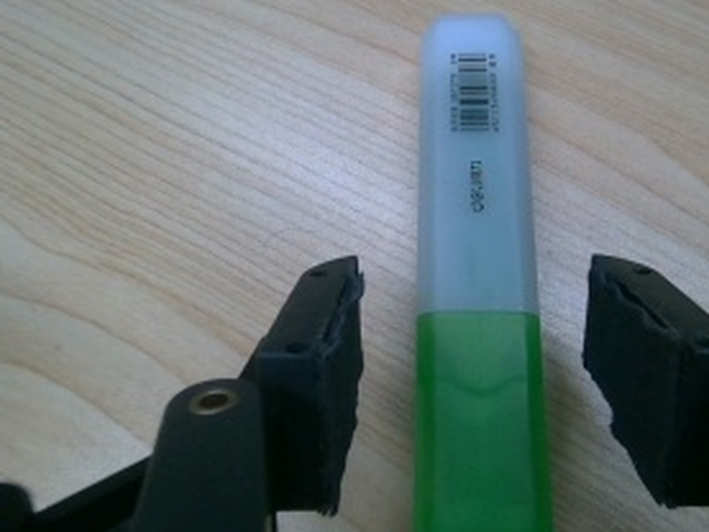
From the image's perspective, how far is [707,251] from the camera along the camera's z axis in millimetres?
118

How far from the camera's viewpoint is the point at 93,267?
0.138 meters

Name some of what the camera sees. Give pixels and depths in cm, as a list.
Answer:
- highlighter [477,285]: 10.6 cm

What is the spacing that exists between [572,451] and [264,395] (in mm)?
68

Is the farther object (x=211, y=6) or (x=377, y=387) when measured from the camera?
(x=211, y=6)

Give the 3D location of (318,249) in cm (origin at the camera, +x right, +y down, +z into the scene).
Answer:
(-0.8, -0.4, 13.2)

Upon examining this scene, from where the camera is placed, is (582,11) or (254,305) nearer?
(254,305)

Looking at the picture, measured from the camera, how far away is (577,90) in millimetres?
140

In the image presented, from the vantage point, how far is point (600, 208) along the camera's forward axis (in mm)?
126

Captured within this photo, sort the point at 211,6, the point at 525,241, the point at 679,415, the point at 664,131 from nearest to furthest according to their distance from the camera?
the point at 679,415 → the point at 525,241 → the point at 664,131 → the point at 211,6

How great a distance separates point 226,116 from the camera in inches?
5.91

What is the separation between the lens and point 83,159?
0.150 metres

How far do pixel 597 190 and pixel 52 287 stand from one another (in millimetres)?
130

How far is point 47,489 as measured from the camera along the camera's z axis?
0.390 feet

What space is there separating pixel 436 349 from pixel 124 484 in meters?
0.055

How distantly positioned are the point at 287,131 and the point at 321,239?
0.107ft

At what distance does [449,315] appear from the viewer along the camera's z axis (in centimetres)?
10.5

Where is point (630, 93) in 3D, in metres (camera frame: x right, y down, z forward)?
(0.072, -0.045, 0.137)
